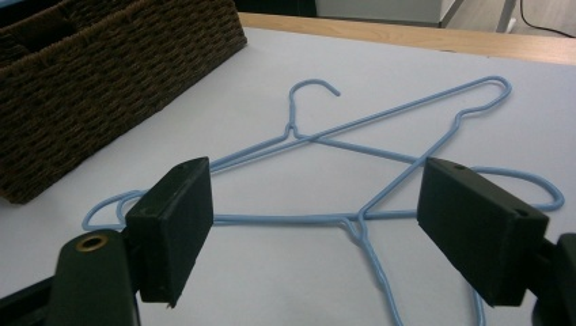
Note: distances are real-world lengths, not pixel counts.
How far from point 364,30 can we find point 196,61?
0.268 meters

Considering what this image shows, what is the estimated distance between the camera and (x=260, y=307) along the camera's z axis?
7.80 inches

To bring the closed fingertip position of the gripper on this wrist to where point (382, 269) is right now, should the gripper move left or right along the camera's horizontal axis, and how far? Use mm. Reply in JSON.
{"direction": "right", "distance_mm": 55}

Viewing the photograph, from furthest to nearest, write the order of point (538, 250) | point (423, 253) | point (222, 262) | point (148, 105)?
point (148, 105) > point (222, 262) > point (423, 253) > point (538, 250)

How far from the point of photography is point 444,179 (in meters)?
0.087

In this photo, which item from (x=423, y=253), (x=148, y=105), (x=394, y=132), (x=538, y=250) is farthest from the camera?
(x=148, y=105)

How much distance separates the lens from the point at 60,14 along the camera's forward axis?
46.2 cm

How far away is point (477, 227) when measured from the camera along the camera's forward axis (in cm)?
7.5

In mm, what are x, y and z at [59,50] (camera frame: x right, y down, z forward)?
(-233, -114, 299)

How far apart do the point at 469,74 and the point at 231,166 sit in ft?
0.890

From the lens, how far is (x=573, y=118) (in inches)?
9.77

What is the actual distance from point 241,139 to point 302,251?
0.151 metres

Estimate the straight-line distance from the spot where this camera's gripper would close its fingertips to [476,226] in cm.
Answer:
5.5

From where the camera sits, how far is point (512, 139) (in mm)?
247

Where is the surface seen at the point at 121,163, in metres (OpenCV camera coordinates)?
(-0.189, 0.001, 0.335)

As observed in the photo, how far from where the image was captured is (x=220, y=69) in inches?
17.15

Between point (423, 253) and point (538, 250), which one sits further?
point (423, 253)

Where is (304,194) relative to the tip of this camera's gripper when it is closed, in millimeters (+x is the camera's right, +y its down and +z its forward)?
(6, 21, 141)

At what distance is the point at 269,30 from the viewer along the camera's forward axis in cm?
49.7

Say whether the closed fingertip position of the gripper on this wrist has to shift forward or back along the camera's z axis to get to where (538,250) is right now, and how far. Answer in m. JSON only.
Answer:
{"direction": "back", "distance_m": 0.046}

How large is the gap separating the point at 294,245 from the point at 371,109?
0.169 meters

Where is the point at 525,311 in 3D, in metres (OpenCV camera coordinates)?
(0.134, 0.084, 0.166)

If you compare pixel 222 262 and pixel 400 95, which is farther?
pixel 400 95

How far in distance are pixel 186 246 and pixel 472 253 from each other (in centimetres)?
7.6

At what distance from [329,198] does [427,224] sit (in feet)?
0.491

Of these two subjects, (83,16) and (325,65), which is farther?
(83,16)

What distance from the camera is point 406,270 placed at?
0.194 metres
